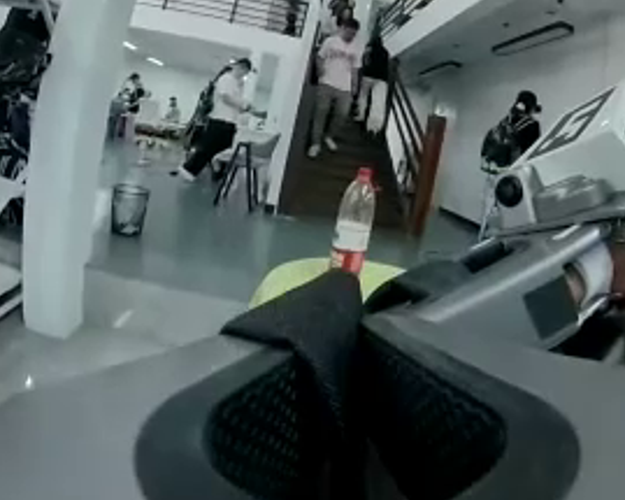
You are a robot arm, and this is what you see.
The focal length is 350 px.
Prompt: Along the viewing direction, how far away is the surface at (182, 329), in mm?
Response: 1699

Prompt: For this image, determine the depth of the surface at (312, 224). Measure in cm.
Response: 312.8

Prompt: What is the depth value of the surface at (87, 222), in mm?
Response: 1463

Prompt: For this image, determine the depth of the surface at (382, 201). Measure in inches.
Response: 146.0

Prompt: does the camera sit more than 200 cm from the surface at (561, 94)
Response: yes

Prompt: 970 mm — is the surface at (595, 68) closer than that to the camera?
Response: no

